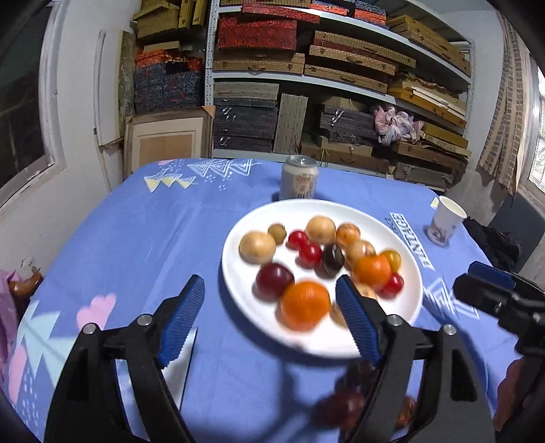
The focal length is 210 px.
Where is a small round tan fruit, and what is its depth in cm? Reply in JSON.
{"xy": [256, 246], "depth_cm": 24.3}
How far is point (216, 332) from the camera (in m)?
0.187
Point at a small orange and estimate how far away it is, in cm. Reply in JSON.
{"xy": [305, 302], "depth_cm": 16.9}
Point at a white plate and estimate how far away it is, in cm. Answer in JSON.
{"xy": [330, 340], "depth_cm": 17.7}
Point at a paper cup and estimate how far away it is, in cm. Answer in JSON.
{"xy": [449, 216], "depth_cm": 28.6}
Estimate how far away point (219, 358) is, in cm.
16.4
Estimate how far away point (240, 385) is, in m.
0.145
